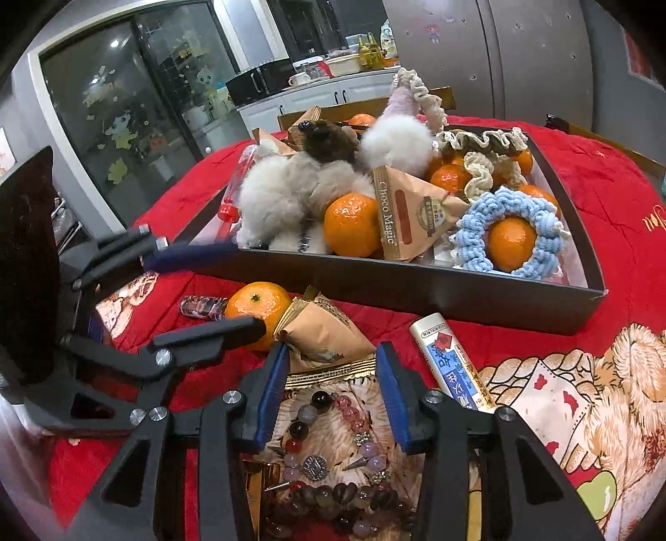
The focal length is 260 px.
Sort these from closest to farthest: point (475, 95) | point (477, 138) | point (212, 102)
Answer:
1. point (477, 138)
2. point (475, 95)
3. point (212, 102)

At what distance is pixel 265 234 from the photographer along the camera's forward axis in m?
0.17

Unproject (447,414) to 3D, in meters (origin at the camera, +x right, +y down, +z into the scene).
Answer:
(0.036, 0.040, 0.066)

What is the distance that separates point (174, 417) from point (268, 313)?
0.251ft

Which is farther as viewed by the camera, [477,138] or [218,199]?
[218,199]

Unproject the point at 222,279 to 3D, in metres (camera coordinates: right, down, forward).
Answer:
(-0.095, -0.003, 0.208)

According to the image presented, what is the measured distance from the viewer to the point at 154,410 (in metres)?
0.06

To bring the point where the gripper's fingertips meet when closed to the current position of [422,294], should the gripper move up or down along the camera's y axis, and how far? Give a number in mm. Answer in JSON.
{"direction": "up", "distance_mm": 31}

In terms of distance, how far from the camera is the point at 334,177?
15.5 cm

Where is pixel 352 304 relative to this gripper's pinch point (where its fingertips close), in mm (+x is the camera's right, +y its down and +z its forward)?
(11, -24, 25)

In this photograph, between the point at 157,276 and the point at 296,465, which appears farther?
the point at 157,276

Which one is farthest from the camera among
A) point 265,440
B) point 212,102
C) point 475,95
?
point 212,102

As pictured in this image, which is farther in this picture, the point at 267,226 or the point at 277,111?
the point at 277,111

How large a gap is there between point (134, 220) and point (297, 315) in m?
1.74

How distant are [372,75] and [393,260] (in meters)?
1.60

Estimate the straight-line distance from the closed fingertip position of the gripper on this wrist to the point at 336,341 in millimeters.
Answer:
14

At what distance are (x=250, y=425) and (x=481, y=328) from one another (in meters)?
0.12

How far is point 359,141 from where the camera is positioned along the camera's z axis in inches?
6.78

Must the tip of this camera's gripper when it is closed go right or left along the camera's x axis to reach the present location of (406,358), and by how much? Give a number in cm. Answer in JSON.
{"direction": "right", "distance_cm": 3.7}

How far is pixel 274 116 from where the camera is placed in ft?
5.25

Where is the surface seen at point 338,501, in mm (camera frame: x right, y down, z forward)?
(3, 88, 76)

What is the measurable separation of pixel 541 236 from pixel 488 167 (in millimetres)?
58

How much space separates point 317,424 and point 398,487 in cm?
5.1

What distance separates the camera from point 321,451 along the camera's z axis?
103 mm

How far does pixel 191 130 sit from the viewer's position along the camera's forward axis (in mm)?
1466

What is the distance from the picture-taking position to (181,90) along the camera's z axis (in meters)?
1.24

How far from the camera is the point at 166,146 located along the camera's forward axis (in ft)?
4.34
